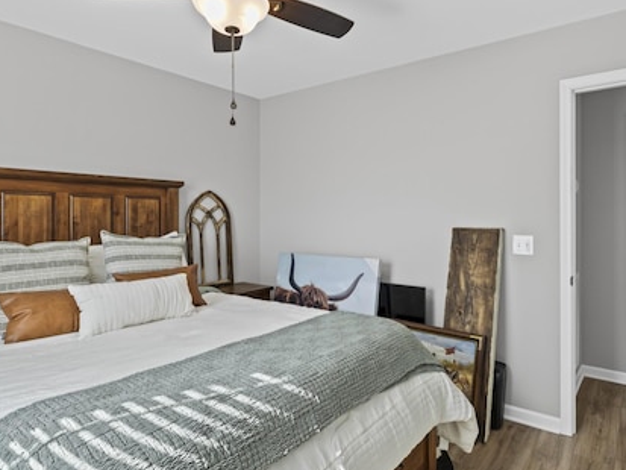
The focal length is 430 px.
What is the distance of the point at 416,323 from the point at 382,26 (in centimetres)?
201

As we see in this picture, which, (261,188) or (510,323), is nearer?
(510,323)

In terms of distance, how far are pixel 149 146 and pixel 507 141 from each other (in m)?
2.62

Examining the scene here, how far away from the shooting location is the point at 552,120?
2551mm

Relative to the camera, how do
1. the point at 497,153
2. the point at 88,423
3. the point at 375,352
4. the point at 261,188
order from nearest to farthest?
the point at 88,423 → the point at 375,352 → the point at 497,153 → the point at 261,188

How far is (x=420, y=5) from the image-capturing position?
2.30 m

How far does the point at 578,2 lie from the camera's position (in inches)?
87.1

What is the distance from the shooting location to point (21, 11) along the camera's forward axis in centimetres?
255

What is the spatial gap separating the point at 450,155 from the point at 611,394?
2168 millimetres

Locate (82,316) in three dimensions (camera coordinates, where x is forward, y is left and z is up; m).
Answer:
(2.13, 1.07, -0.38)

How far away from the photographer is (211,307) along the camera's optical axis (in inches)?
105

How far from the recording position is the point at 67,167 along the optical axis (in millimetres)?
2983

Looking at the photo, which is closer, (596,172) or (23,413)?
(23,413)

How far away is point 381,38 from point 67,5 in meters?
1.83

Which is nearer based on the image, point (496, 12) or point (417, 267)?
point (496, 12)

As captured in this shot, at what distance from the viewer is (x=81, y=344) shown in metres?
1.96

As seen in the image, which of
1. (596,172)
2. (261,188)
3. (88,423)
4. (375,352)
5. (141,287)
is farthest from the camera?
(261,188)

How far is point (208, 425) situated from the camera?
1190mm

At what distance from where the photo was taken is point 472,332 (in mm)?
2781

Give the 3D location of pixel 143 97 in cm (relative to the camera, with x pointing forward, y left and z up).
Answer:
(336, 127, 105)

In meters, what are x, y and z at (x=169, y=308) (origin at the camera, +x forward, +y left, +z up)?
(2.38, 0.75, -0.39)

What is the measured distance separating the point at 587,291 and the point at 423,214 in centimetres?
165

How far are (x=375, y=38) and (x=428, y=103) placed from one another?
64 cm
